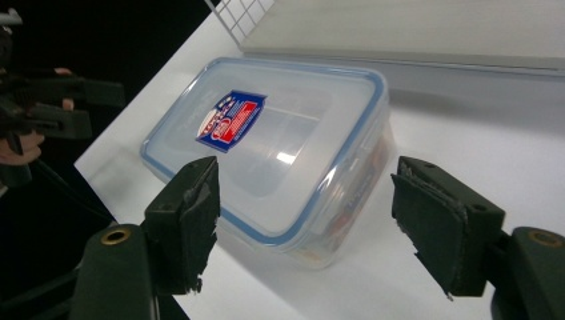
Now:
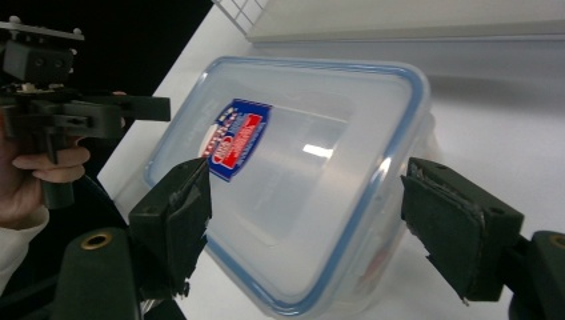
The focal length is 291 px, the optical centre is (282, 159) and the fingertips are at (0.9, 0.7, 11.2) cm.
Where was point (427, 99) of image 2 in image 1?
[385, 96]
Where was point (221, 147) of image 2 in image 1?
[220, 127]
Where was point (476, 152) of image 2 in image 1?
[423, 147]
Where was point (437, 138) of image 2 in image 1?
[394, 134]
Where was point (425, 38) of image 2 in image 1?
[392, 60]
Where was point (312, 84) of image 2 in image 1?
[298, 82]
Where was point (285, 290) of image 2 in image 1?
[269, 228]
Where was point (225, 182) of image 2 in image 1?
[223, 153]
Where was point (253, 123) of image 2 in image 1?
[249, 108]
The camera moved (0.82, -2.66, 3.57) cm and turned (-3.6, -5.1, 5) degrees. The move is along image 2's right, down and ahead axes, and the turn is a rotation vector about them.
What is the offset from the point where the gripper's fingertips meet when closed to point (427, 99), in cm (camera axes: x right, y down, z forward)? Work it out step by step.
Match in image 1: (385, 96)
Lens distortion: small
Without the rotation = (385, 96) rotated by (3.6, 5.1, -5) degrees = (410, 63)
Parallax in y = 63 − 99 = -36 px
Pixels from centre = 63 − 159 = -96 px
Depth = (focal length × move down − pixels from centre × move ahead) ÷ parallax = (291 × (-2.66) − (-96) × 3.57) ÷ (-36) = (-774.06 − (-342.72)) ÷ (-36) = -431.34 ÷ (-36) = 12.0 cm
Right of the camera = (x − centre x) × depth ÷ focal length = (427 − 282) × 12.0 ÷ 291 = 6.0 cm
Down from the camera = (y − centre y) × depth ÷ focal length = (99 − 159) × 12.0 ÷ 291 = -2.5 cm
From the fingertips = (right, down, depth) − fingertips = (6.0, -2.5, 12.0) − (0.9, 0.7, 11.2) = (5.1, -3.2, 0.8) cm
If I closed now, would that point be between the fingertips? no
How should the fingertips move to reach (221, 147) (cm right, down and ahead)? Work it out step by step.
Match in image 1: (220, 127)
Lens distortion: small
Without the rotation = (220, 127) rotated by (3.6, 5.1, -5) degrees = (243, 113)
Parallax in y = 113 − 147 = -34 px
Pixels from centre = 113 − 159 = -46 px
Depth = (focal length × move down − pixels from centre × move ahead) ÷ parallax = (291 × (-2.66) − (-46) × 3.57) ÷ (-34) = (-774.06 − (-164.22)) ÷ (-34) = -609.84 ÷ (-34) = 17.9 cm
Right of the camera = (x − centre x) × depth ÷ focal length = (221 − 282) × 17.9 ÷ 291 = -3.8 cm
Down from the camera = (y − centre y) × depth ÷ focal length = (147 − 159) × 17.9 ÷ 291 = -0.7 cm
From the fingertips = (right, down, depth) − fingertips = (-3.8, -0.7, 17.9) − (0.9, 0.7, 11.2) = (-4.7, -1.4, 6.7) cm
If I closed now, would that point be between the fingertips? no
